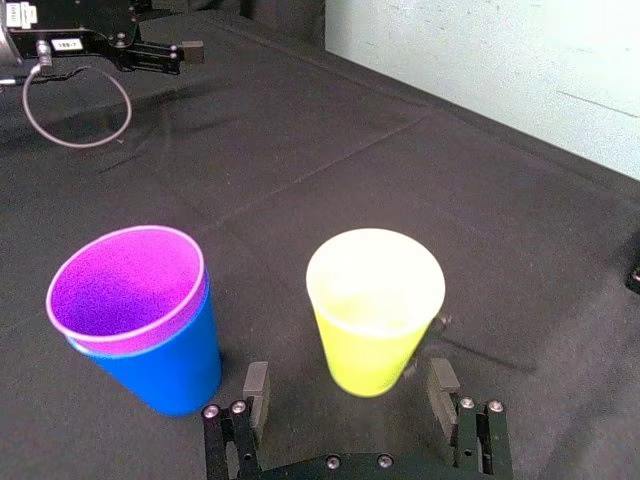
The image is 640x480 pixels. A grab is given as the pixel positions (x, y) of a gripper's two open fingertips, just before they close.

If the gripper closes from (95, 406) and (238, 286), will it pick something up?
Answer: Yes

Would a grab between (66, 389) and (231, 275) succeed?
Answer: Yes

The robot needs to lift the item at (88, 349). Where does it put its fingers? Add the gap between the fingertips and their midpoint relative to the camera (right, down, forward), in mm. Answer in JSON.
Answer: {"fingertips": [[54, 366], [230, 275]], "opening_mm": 86, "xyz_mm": [-83, 34, 188]}

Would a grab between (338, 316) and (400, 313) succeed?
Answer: No

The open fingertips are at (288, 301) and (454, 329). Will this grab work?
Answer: Yes

